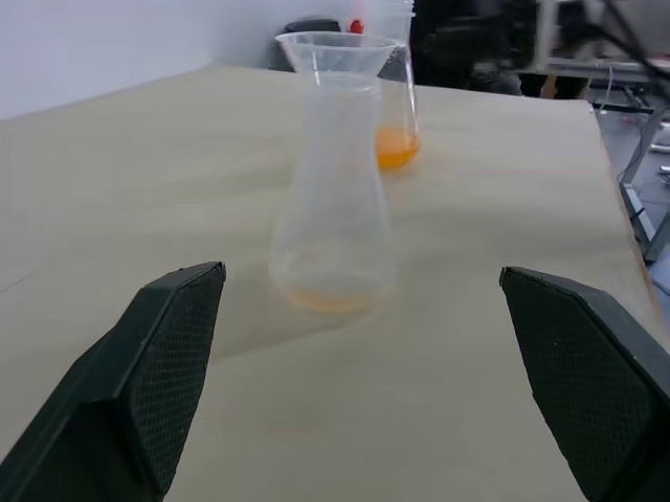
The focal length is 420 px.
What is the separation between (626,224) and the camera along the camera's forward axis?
0.352 meters

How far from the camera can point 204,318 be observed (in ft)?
0.284

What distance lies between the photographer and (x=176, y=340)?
71mm

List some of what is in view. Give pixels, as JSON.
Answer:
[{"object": "funnel", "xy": [337, 49]}]

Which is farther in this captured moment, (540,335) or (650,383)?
(540,335)

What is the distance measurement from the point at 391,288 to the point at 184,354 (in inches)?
7.57

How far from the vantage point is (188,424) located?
78 millimetres

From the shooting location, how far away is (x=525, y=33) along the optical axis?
0.925ft

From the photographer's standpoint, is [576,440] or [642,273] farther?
[642,273]

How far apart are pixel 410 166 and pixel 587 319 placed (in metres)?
0.376

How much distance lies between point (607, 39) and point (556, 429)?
300 millimetres

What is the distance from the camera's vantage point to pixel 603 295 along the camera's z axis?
7.4 cm

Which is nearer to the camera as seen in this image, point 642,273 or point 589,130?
point 642,273

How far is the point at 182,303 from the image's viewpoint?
0.075 metres

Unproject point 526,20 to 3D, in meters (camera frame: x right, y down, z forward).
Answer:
(0.131, -0.159, 0.279)

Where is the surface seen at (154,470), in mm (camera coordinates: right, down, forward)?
(-28, 34, 63)

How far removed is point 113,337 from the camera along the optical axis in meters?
0.063

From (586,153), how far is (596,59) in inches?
9.79
